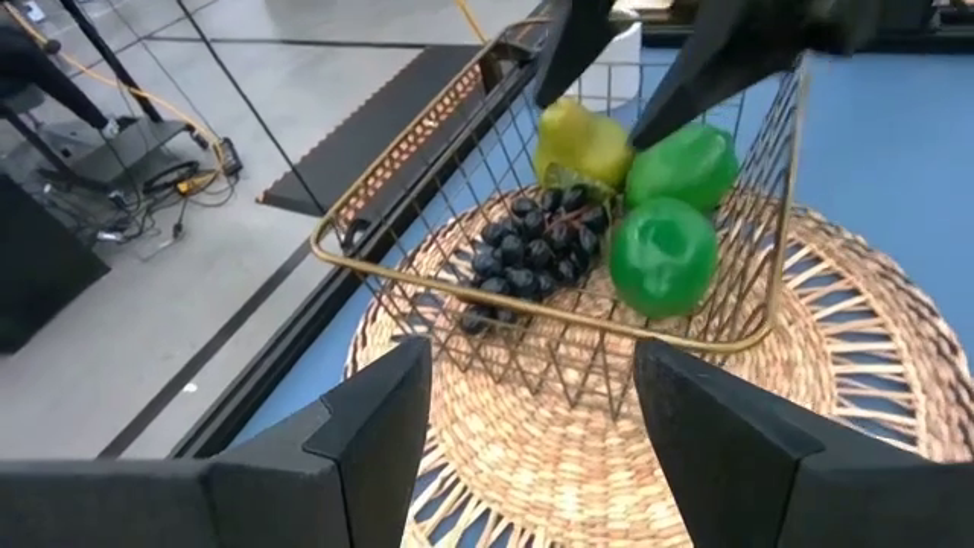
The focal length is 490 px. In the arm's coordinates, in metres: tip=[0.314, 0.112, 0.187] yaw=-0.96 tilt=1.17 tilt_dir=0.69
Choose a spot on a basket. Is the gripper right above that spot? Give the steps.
Basket: at (502, 274)
Spot straight below the gripper: below the picture
Offset right in the picture ≈ -0.027 m
Offset up in the picture ≈ 0.174 m
Picture right, in the arm's axes = (cos(yaw), sin(yaw)) = (cos(-0.96), sin(-0.96)) = (0.574, -0.819)
Picture up, in the arm's axes = (-sin(yaw), cos(yaw)) = (0.819, 0.574)
Move = offset right × picture right + offset up × picture up = -0.027 × (0.574, -0.819) + 0.174 × (0.819, 0.574) = (0.127, 0.122) m
Target = tip + move = (0.314, 0.112) + (0.127, 0.122) = (0.441, 0.234) m
Distance to move = √(0.127² + 0.122²) = 0.176 m
Lined up (within 0.02 m)? 0.176 ≥ 0.02, so no
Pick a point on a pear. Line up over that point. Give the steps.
Pear: at (579, 145)
Spot straight below the gripper: below the picture
Offset right in the picture ≈ 0.038 m
Offset up in the picture ≈ 0.275 m
Picture right, in the arm's axes = (cos(yaw), sin(yaw)) = (cos(-0.96), sin(-0.96)) = (0.574, -0.819)
Picture up, in the arm's axes = (-sin(yaw), cos(yaw)) = (0.819, 0.574)
Move = offset right × picture right + offset up × picture up = 0.038 × (0.574, -0.819) + 0.275 × (0.819, 0.574) = (0.247, 0.127) m
Target = tip + move = (0.314, 0.112) + (0.247, 0.127) = (0.561, 0.239) m
Distance to move = √(0.247² + 0.127²) = 0.278 m
Lined up before the move (within 0.02 m)? 0.278 ≥ 0.02, so no
